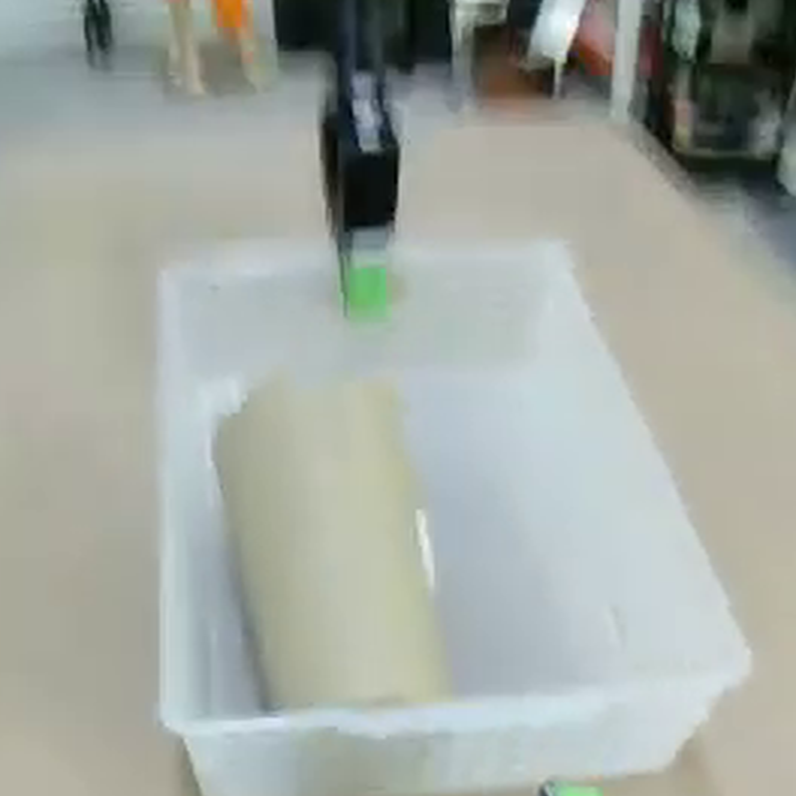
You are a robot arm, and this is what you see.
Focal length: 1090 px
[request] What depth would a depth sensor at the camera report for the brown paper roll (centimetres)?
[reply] It's 43.5 cm away.
